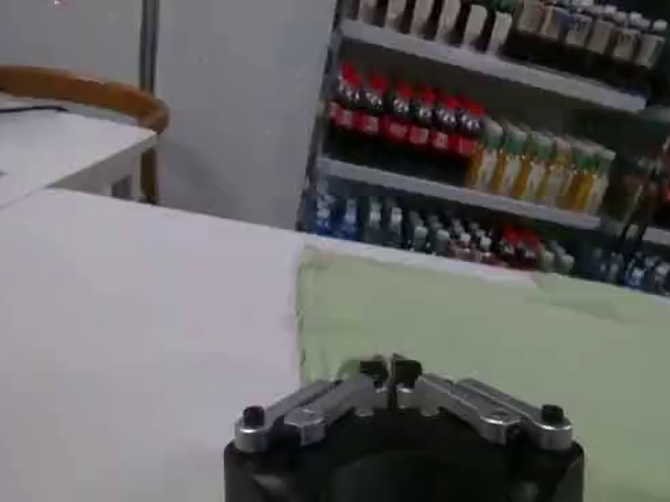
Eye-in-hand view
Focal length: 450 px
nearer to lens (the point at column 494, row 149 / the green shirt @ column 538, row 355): green shirt @ column 538, row 355
